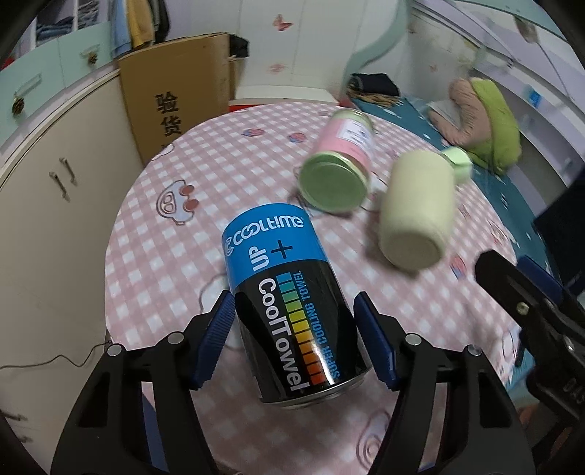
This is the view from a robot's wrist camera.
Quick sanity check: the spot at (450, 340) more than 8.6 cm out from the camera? Yes.
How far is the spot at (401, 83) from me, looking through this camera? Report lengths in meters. Roughly 1.327 m.
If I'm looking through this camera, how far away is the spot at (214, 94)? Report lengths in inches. Roughly 29.9 in.
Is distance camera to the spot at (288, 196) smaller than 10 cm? No.
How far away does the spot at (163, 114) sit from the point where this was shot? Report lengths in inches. Roughly 30.4 in.
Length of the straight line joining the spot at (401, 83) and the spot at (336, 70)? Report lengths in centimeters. Roughly 55.5 cm.
